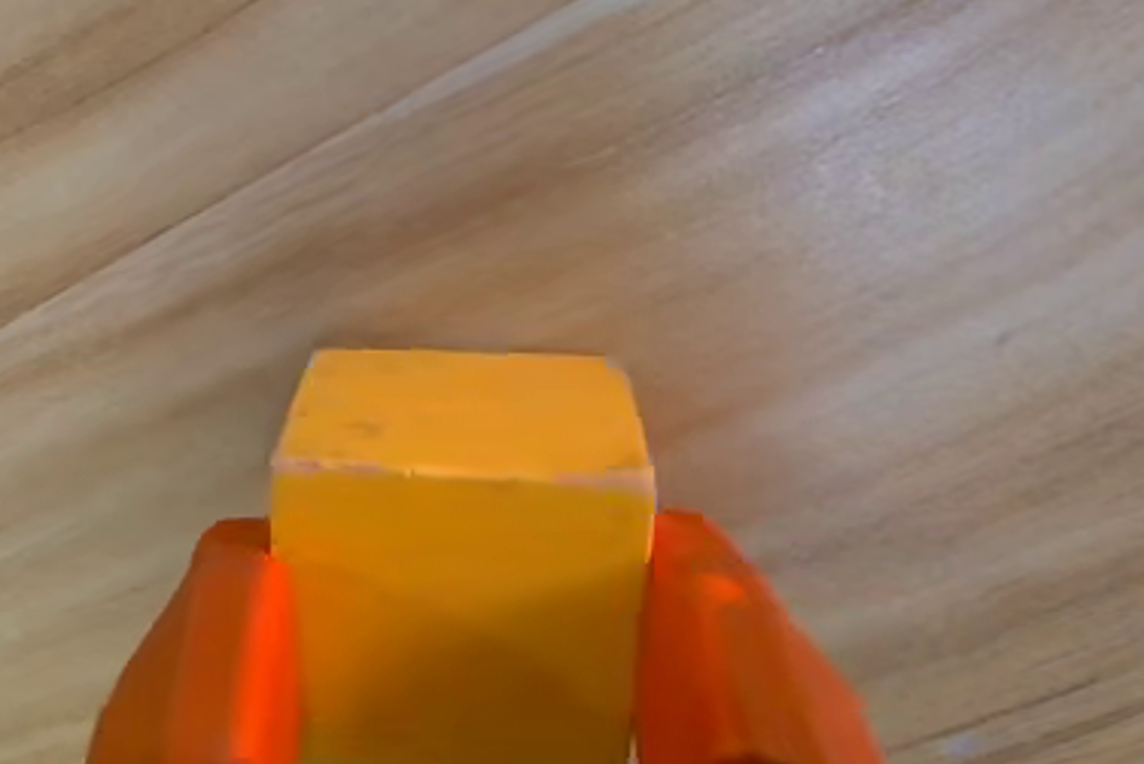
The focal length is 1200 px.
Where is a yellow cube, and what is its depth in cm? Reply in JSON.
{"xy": [460, 518], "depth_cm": 12.6}
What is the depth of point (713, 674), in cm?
11.0
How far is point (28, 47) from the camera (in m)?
0.150
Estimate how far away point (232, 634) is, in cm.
11.7
